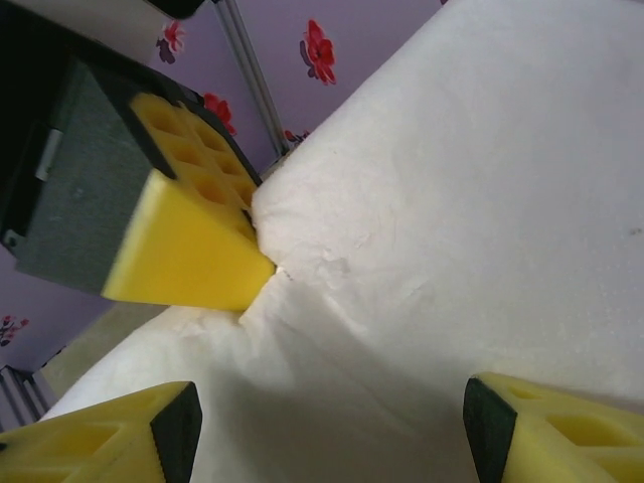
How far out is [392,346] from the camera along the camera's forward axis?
92 millimetres

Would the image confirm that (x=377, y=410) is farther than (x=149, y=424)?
Yes

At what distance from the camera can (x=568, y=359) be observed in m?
0.081

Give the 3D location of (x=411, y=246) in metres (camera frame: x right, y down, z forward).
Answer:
(0.021, 0.001, 0.093)

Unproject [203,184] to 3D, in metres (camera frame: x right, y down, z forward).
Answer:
(-0.032, -0.015, 0.102)

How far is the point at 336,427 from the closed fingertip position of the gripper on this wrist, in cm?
0.9

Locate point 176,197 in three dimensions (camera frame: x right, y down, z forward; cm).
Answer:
(-3.3, -1.0, 8.7)

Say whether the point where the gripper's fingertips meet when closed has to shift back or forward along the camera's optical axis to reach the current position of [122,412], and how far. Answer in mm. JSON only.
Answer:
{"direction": "back", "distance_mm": 19}

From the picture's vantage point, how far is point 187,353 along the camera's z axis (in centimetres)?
10.9

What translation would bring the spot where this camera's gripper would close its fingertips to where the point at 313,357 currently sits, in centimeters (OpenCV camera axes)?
(-0.5, -0.8, 0.3)

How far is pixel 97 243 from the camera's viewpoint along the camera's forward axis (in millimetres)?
91

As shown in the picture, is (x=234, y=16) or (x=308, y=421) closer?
(x=308, y=421)

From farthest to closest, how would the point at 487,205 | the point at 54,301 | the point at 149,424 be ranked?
the point at 54,301
the point at 487,205
the point at 149,424

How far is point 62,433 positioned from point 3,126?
72 millimetres

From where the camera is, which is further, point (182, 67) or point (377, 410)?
point (182, 67)

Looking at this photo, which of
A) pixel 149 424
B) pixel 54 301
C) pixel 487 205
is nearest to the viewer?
pixel 149 424

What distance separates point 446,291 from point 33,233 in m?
0.101

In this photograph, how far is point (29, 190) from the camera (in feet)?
0.323

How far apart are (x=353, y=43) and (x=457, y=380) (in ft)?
2.214

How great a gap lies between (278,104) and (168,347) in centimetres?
87.8

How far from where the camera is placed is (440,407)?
9.2 centimetres

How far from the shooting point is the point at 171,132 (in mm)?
108

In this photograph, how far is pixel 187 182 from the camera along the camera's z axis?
94mm

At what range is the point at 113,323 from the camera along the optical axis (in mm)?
723

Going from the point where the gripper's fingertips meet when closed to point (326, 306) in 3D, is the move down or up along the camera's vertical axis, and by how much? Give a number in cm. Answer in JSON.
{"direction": "up", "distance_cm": 2.1}

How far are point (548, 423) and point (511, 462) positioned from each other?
0.035 ft
